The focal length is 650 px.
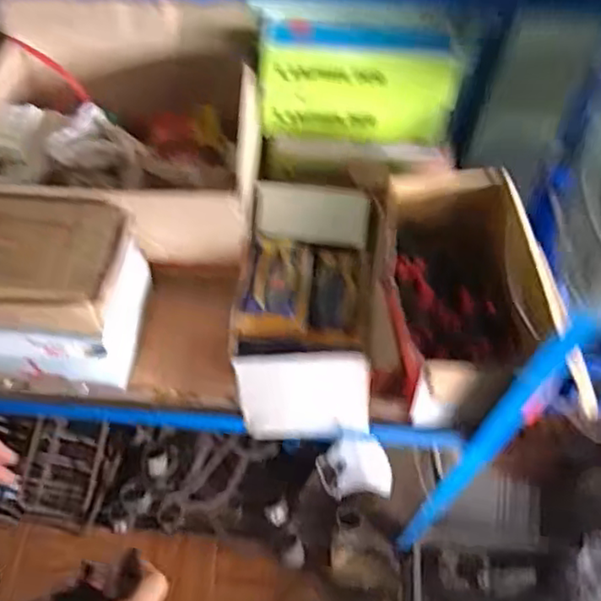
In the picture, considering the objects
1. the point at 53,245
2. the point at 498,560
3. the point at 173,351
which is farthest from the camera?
the point at 498,560

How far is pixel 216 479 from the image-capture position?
1.188 meters

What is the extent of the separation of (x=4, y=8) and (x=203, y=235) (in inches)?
19.00

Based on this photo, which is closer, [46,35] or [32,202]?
[32,202]

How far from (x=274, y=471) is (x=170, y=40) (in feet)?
2.479

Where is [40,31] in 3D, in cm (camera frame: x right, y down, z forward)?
(-37.5, -38.8, 92.3)

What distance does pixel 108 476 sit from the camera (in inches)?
48.20

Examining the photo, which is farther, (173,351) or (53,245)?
(173,351)

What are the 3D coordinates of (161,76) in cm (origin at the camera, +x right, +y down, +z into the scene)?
(-20.2, -32.6, 93.2)

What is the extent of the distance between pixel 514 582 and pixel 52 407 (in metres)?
0.850

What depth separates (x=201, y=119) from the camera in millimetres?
984

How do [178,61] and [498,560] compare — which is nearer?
[178,61]

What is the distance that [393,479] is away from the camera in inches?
46.96

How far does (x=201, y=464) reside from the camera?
1196 mm

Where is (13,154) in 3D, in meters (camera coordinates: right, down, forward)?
(-0.377, -0.193, 0.842)

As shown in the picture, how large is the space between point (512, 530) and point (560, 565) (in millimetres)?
93

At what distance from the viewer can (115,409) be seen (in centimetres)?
73.5

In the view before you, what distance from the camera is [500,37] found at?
0.740 meters

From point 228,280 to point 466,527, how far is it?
680 mm

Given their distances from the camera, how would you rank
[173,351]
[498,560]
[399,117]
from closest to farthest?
[173,351] → [399,117] → [498,560]

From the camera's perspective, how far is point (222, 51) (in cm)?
85.1

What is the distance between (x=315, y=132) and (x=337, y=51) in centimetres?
11.9

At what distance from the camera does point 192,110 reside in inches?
38.57
